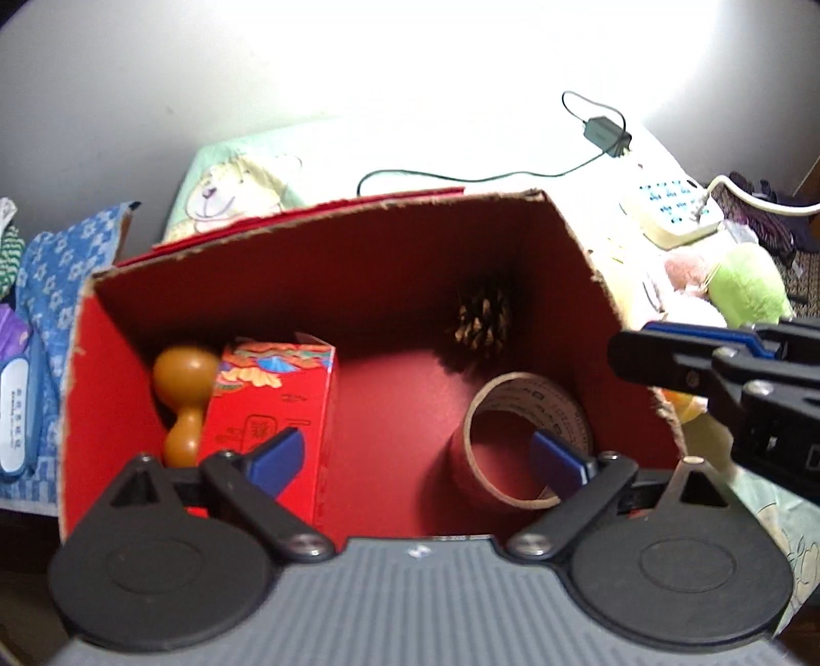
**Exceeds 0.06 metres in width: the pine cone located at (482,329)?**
Nope.

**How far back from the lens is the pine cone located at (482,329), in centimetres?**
Approx. 27 centimetres.

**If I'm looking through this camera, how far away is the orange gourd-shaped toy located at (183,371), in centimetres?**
Approx. 22 centimetres.

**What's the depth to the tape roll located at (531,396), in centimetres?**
Approx. 24 centimetres.

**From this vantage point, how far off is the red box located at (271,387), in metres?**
Approx. 0.22 metres.

